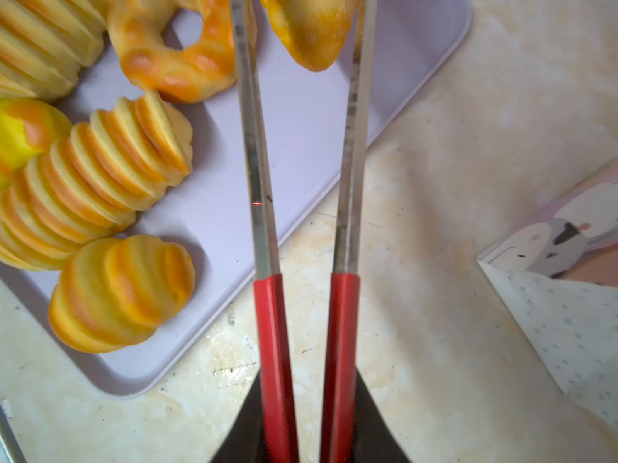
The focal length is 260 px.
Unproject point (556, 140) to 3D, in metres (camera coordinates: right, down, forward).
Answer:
(0.186, -0.064, 0.195)

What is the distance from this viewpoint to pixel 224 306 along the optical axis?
186 millimetres

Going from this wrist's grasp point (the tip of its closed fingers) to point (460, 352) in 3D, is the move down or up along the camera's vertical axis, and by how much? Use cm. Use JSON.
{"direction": "down", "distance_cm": 3.4}

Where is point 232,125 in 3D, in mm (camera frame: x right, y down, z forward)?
(-59, -76, 197)

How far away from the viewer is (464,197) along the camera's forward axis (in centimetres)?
19.5

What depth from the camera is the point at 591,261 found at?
12.5 cm

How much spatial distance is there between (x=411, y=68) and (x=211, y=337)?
244mm

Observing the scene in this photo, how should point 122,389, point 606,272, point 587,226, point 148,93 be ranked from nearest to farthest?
point 606,272, point 587,226, point 148,93, point 122,389

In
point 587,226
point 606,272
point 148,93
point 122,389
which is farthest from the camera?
point 122,389

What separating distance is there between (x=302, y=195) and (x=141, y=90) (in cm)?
14.8

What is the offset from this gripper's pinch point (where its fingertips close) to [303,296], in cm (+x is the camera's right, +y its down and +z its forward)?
(-0.2, -0.3, 9.9)

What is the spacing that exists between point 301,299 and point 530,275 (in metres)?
0.142

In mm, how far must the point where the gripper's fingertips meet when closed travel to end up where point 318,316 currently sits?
99

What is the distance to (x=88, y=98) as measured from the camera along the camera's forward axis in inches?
7.87

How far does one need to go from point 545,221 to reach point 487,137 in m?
0.069

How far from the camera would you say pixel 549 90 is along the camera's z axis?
0.645ft

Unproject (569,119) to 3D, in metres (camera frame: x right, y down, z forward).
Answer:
(0.197, -0.080, 0.196)

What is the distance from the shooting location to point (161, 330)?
0.194m

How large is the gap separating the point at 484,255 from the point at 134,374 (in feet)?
0.887

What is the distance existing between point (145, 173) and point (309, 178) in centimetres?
11.0

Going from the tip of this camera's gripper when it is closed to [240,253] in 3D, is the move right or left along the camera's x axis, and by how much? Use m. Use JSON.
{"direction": "left", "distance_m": 0.049}

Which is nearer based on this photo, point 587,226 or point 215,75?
point 587,226

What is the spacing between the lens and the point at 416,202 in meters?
0.195

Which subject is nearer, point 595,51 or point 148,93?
point 148,93

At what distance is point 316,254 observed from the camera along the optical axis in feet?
0.639

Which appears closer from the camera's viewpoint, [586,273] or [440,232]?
[586,273]

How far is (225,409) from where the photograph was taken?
19.2cm
